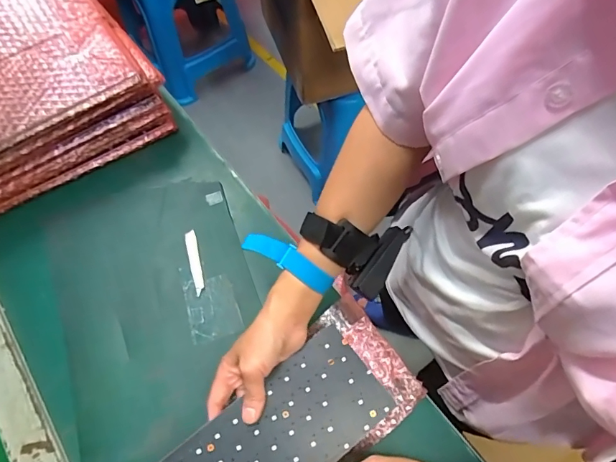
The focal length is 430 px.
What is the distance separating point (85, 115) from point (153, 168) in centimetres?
9.9

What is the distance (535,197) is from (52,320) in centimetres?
46.5

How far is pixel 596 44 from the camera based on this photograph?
179 millimetres

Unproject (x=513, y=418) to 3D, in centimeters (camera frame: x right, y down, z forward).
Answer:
(18.2, 16.7, 37.8)

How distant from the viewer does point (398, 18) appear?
0.285 meters

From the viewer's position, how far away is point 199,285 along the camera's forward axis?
46.8 centimetres

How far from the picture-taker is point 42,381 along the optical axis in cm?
41.9

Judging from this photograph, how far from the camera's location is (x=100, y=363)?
0.429m

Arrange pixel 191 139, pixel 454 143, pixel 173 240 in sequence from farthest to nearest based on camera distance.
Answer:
pixel 191 139 → pixel 173 240 → pixel 454 143

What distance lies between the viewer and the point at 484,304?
335 millimetres

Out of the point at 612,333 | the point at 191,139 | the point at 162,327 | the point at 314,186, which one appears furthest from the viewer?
the point at 314,186

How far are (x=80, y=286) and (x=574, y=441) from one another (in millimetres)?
536

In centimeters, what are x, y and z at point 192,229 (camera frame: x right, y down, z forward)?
(-13.7, -0.1, 50.6)

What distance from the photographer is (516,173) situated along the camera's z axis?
224mm

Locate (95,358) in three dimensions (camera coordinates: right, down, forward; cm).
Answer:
(-21.4, 12.9, 43.1)

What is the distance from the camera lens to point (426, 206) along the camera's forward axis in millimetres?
427

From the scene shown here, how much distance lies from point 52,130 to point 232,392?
353mm

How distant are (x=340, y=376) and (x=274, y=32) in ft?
2.952

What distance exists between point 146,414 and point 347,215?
0.268 meters

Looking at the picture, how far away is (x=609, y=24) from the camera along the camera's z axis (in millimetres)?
171

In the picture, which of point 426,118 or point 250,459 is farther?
point 250,459

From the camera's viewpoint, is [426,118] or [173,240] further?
[173,240]

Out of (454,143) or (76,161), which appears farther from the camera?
(76,161)
